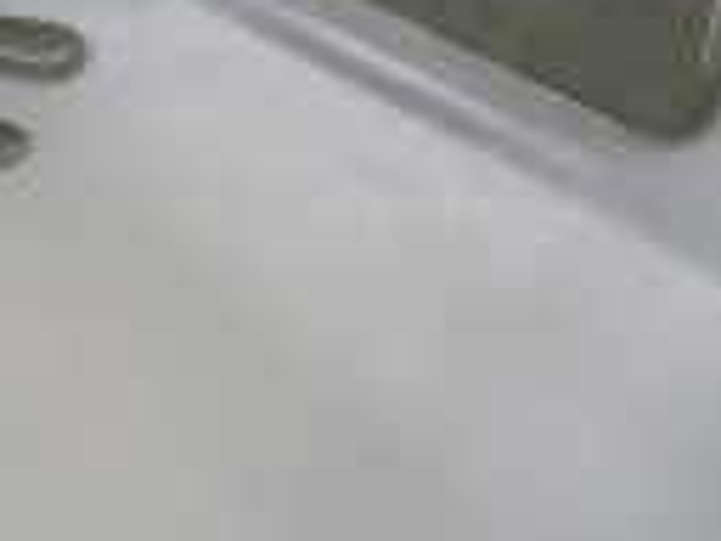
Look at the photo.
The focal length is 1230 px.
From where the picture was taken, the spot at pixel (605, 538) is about 21.2 cm away.
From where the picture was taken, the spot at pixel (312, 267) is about 25.4 cm away.
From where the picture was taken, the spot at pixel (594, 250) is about 25.4 cm away.
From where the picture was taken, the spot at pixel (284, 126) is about 28.4 cm away.
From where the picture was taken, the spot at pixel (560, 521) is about 21.4 cm away.
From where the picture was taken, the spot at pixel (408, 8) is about 30.0 cm away.
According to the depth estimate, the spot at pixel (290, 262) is 25.5 cm from the camera.
